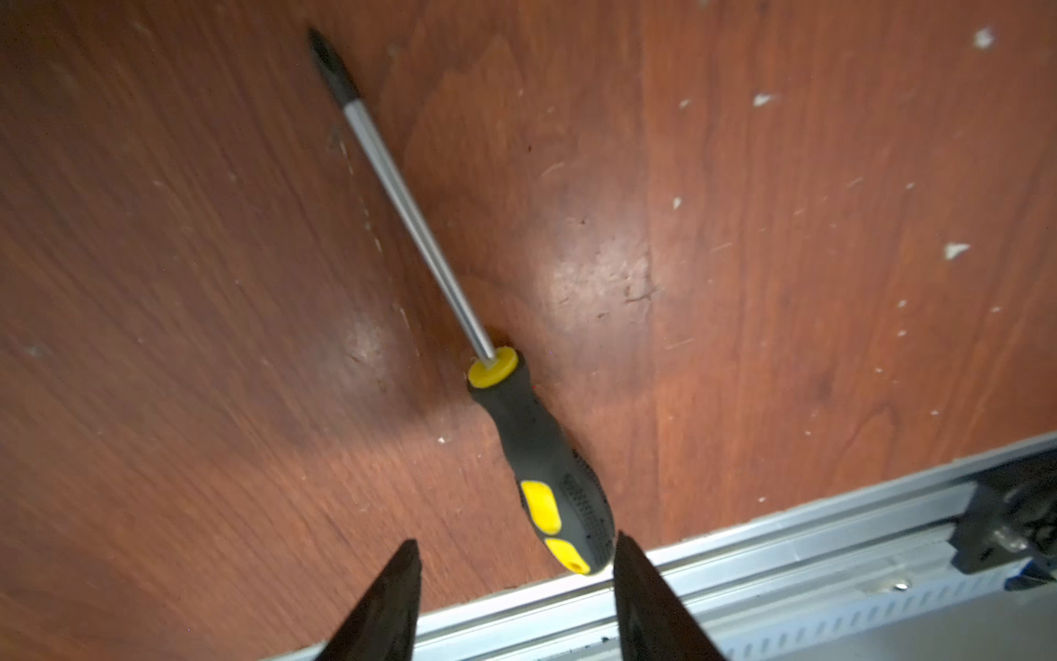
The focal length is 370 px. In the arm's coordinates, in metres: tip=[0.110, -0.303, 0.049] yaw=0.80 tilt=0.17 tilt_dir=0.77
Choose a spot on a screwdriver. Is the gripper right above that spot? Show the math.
Screwdriver: pixel (559, 487)
Going straight down, the gripper lands at: (512, 482)
Offset right in the image ≈ 0.013 m
Offset up in the image ≈ 0.001 m
Image right, in the arm's axes = (cos(yaw), sin(yaw)) = (cos(0.80), sin(0.80)) = (0.697, 0.717)
Image up, in the arm's axes = (-sin(yaw), cos(yaw)) = (-0.717, 0.697)
Move = offset right * image right + offset up * image up = 0.013 * (0.697, 0.717) + 0.001 * (-0.717, 0.697) = (0.008, 0.010) m
New position = tip + move = (0.110, -0.303) + (0.008, 0.010) = (0.118, -0.293) m
Length of the move = sqrt(0.008^2 + 0.010^2) = 0.013 m
Lined up (within 0.02 m)? 0.013 < 0.02, so yes
